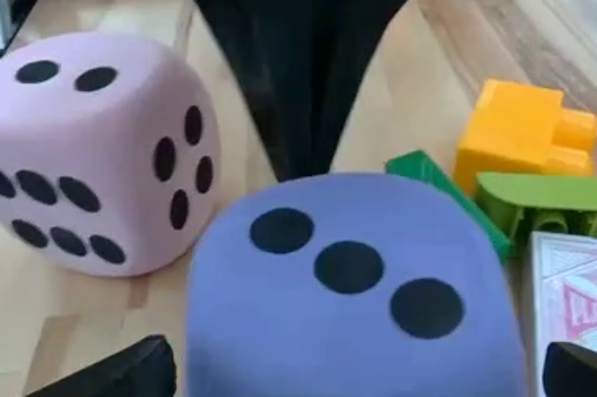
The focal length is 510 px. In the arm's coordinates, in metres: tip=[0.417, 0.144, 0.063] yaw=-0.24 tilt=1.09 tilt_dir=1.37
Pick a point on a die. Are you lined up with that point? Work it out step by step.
Die: at (350, 358)
Where the gripper would land, going straight down: (361, 361)
Error right in the image ≈ -0.002 m
Error up in the image ≈ 0.000 m
Image right, in the arm's axes = (cos(yaw), sin(yaw)) = (cos(-0.24), sin(-0.24)) = (0.971, -0.238)
Image up, in the arm's axes = (-sin(yaw), cos(yaw)) = (0.238, 0.971)
Move = error right × image right + error up × image up = -0.002 × (0.971, -0.238) + 0.000 × (0.238, 0.971) = (-0.002, 0.000) m
Target = tip + move = (0.417, 0.144) + (-0.002, 0.000) = (0.415, 0.144) m
Distance to move = √((-0.002)² + 0.000²) = 0.002 m
Lined up (within 0.02 m)? 0.002 < 0.02, so yes
